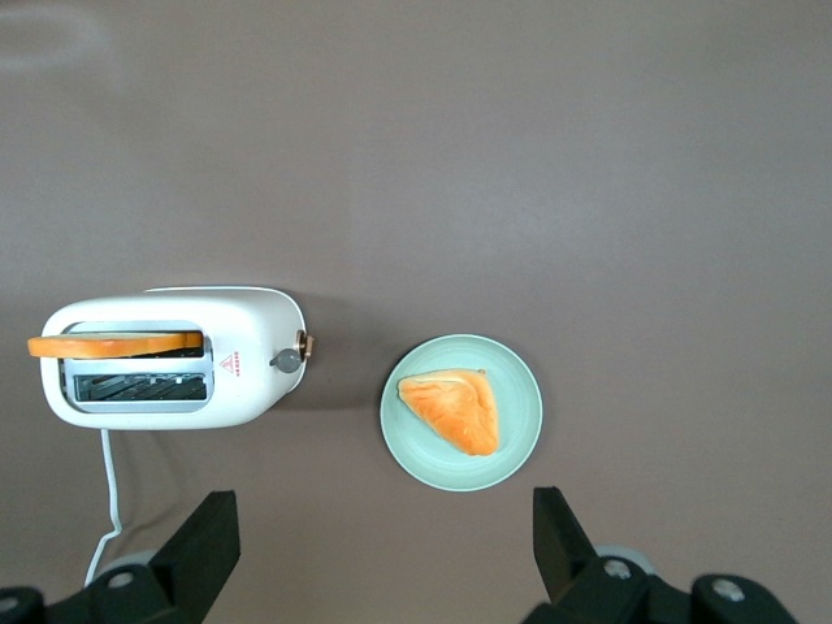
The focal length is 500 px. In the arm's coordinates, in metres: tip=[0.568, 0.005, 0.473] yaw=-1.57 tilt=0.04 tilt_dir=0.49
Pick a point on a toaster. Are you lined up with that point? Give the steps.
Toaster: at (243, 354)
Where the gripper would land: (423, 320)
Gap right in the image ≈ -0.167 m
Gap up in the image ≈ -0.012 m
Image right, in the arm's axes = (cos(yaw), sin(yaw)) = (cos(-1.57), sin(-1.57)) = (0.001, -1.000)
Image up, in the arm's axes = (-sin(yaw), cos(yaw)) = (1.000, 0.001)
Move = gap right · image right + gap up · image up = -0.167 · (0.001, -1.000) + (-0.012) · (1.000, 0.001) = (-0.012, 0.167) m
New position = tip + move = (0.568, 0.005) + (-0.012, 0.167) = (0.556, 0.172) m
Distance to move = √((-0.012)² + 0.167²) = 0.167 m
Lined up (within 0.02 m)? 0.167 ≥ 0.02, so no
